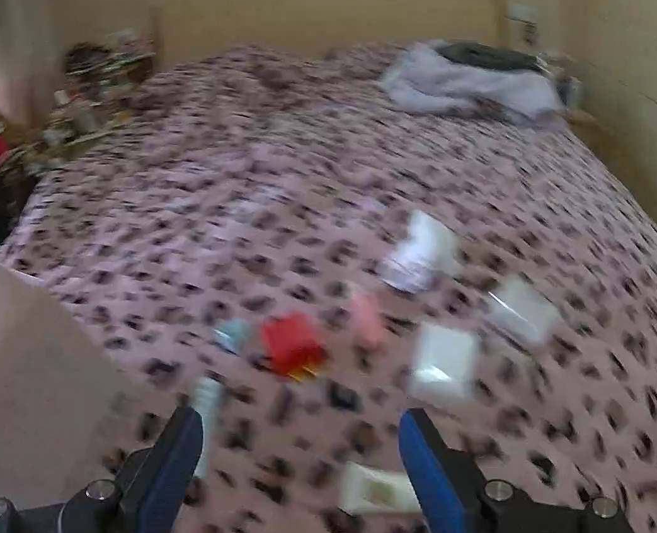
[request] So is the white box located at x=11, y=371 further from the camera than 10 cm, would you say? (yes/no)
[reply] Yes.
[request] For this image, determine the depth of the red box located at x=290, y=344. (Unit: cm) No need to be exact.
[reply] I'd say 39 cm.
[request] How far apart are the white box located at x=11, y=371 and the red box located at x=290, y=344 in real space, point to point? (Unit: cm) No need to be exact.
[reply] Close to 27 cm.
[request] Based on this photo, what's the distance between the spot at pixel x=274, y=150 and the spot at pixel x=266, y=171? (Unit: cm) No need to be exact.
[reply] Roughly 5 cm.
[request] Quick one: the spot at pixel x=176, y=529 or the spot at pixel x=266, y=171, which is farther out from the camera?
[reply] It's the spot at pixel x=266, y=171.
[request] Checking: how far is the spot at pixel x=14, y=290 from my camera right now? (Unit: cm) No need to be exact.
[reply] Maybe 26 cm.
